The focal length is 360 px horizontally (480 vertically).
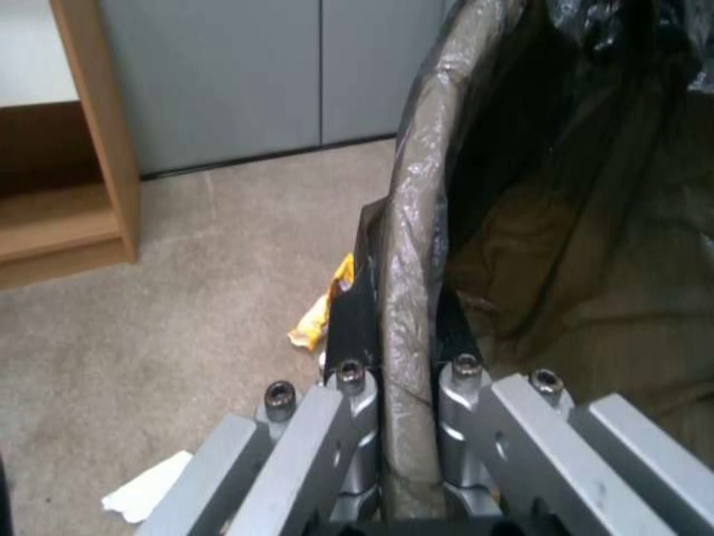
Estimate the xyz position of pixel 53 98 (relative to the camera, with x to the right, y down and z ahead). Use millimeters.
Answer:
(-506, -219, 597)

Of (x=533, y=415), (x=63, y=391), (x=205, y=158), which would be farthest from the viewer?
(x=205, y=158)

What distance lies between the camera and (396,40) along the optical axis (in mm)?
1110

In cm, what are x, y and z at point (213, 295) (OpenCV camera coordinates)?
(-30.3, 3.8, 77.0)

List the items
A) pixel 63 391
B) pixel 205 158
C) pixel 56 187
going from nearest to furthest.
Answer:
pixel 63 391 < pixel 56 187 < pixel 205 158

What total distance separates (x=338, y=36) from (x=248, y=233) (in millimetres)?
516

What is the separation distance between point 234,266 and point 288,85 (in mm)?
477

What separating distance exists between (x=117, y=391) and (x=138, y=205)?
0.467 meters

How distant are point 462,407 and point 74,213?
0.987 m

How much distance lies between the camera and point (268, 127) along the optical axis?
1.110 m

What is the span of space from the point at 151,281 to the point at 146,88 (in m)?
0.415

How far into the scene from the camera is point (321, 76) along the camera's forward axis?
1.089 m

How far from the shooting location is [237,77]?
3.290ft

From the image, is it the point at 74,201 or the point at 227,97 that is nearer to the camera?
the point at 74,201

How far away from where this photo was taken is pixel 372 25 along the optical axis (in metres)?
1.066

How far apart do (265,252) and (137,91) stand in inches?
18.80

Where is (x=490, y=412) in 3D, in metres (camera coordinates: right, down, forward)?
(0.033, 0.026, 0.086)

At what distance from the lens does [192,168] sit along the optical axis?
1.082 m

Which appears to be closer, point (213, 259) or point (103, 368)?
point (103, 368)

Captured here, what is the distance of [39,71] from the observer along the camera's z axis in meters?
0.575

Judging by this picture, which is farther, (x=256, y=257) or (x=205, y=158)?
(x=205, y=158)

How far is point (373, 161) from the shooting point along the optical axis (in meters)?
1.196

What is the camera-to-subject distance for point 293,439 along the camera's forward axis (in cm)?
7.8
